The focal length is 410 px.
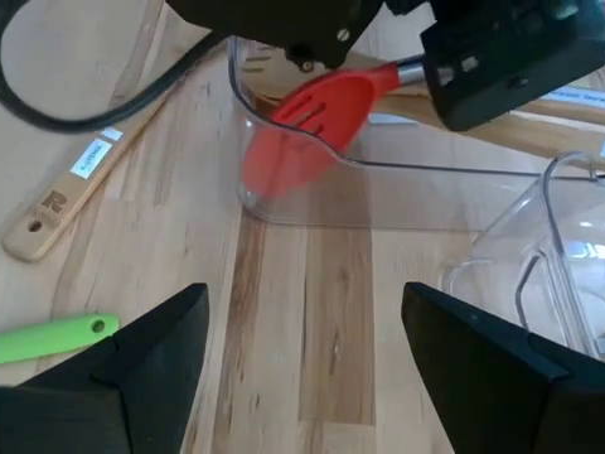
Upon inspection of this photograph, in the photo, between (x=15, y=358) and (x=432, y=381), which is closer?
(x=432, y=381)

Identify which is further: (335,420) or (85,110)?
(85,110)

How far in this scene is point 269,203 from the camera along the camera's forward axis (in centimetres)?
27.5

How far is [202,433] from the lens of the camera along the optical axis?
0.686 feet

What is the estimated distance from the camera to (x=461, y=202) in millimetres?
310

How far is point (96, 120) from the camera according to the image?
27.4 cm

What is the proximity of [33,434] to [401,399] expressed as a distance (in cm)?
23.3

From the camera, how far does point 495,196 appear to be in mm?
319

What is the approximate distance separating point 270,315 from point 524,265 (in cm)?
18.6

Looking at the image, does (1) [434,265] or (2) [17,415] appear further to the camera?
(1) [434,265]

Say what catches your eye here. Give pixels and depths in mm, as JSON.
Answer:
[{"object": "red slotted spatula", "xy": [323, 101], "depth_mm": 214}]

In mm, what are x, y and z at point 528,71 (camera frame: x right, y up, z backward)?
(77, 53, -144)

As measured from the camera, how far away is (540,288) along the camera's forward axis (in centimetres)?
29.2

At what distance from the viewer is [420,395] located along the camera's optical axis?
243 mm

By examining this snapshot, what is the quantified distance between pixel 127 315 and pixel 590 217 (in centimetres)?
34.3

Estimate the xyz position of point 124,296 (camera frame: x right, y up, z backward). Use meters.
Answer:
(-0.104, -0.041, -0.229)

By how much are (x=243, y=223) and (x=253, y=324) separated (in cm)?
6.6

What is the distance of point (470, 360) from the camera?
0.258 ft
